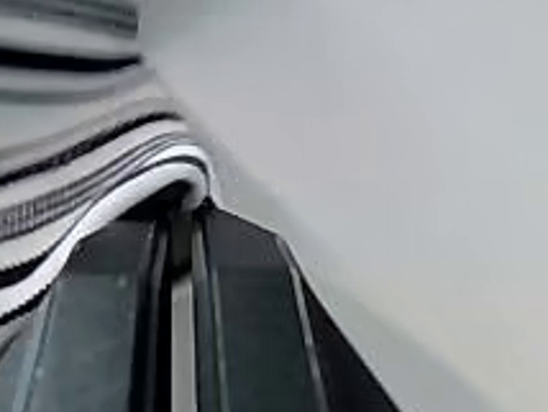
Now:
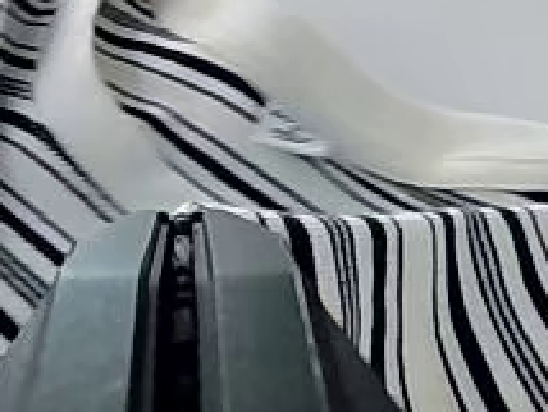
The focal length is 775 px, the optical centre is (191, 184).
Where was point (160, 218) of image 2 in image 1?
on the gripper
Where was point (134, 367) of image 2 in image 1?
on the gripper
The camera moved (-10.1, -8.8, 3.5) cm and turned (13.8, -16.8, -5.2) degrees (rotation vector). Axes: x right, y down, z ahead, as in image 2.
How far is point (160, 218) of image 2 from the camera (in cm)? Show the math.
In image 1: it moves with the camera, so can't triangulate
Estimated depth: about 9.6 cm
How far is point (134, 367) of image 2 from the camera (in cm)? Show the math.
In image 1: it moves with the camera, so can't triangulate
Estimated depth: about 6.9 cm
